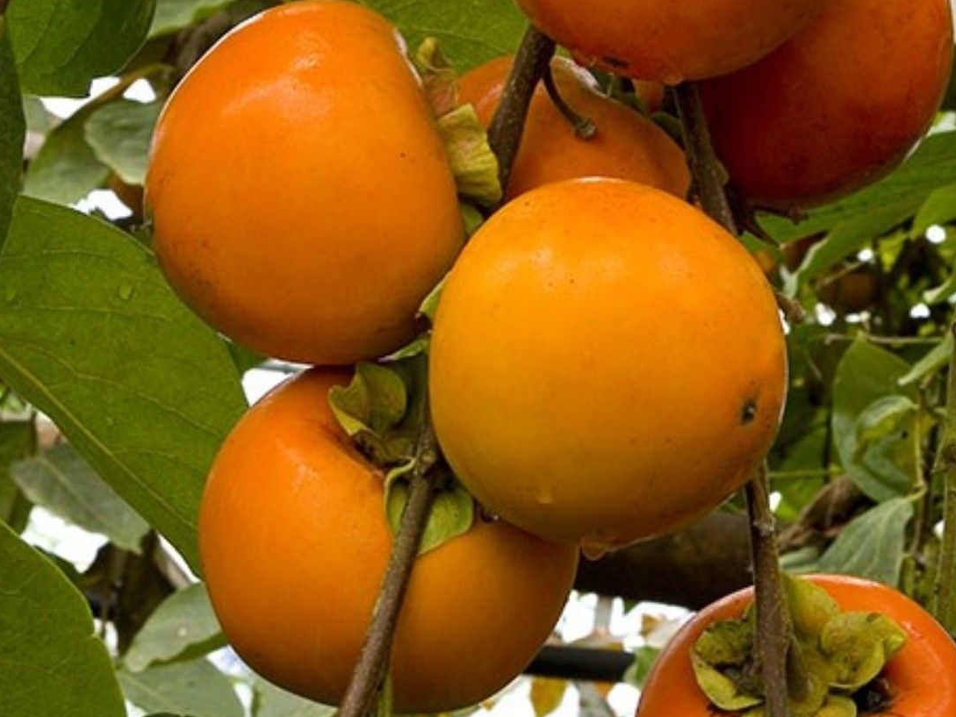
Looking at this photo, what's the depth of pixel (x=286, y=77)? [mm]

618 millimeters

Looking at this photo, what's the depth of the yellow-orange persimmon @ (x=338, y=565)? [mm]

607 millimeters

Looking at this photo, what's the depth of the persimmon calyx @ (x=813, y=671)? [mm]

633 millimeters

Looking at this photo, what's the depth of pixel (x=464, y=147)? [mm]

622 millimeters

